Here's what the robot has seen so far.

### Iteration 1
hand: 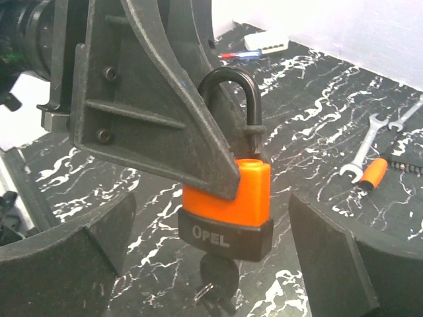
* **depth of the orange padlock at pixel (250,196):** 11.8 cm.
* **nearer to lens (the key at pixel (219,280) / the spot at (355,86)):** The key at pixel (219,280).

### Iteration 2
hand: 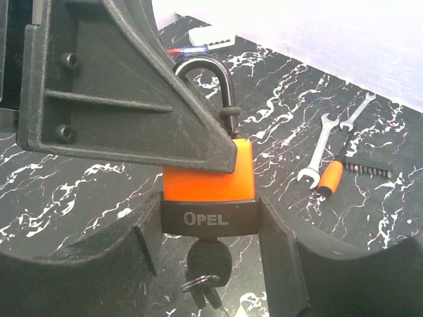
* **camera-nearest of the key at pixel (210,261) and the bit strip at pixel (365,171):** The key.

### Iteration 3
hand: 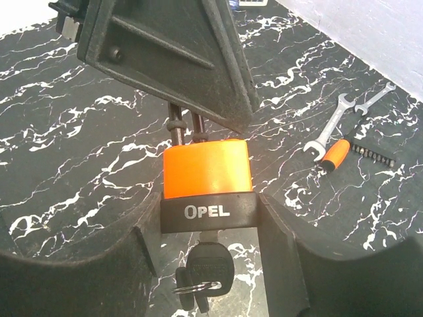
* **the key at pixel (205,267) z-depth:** 13.2 cm.
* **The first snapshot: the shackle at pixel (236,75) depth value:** 12.7 cm.

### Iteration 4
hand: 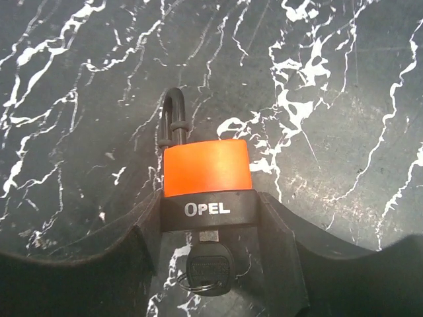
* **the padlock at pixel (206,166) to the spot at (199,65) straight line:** 13.6 cm.
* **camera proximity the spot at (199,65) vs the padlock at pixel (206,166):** The padlock at pixel (206,166).

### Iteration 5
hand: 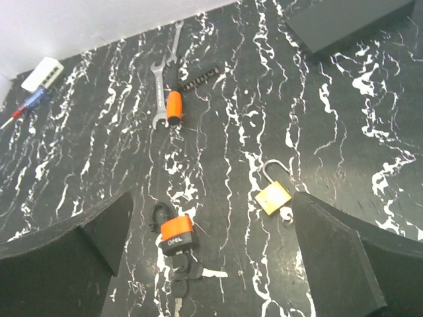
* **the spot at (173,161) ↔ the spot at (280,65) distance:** 23.6 cm.
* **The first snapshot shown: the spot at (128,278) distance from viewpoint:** 41.4 cm.
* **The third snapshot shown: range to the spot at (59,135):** 43.4 cm.
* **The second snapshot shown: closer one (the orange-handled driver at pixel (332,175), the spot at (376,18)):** The orange-handled driver at pixel (332,175).
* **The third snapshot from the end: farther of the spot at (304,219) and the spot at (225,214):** The spot at (304,219).
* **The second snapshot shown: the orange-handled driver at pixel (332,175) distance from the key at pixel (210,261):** 35.9 cm.
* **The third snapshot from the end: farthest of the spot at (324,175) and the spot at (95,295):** The spot at (324,175).
